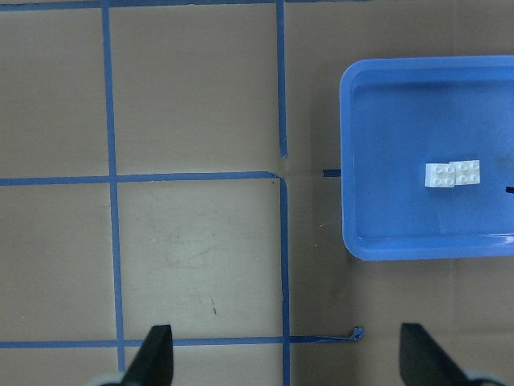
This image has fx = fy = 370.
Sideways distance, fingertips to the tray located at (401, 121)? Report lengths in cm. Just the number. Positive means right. +18.4
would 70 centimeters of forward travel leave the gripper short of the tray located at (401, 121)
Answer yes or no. no
